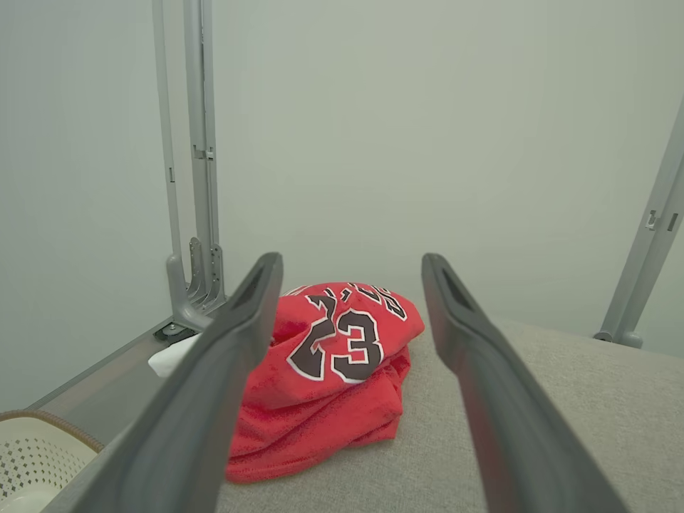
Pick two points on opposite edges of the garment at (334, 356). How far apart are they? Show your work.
Actual size: about 16.3 cm
Edge pixels: (306, 467), (353, 283)
Apparent size = sqrt((353 - 306)^2 + (467 - 283)^2) = 190 px
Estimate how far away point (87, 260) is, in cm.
67.5
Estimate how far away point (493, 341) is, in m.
0.075
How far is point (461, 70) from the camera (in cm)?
66.8
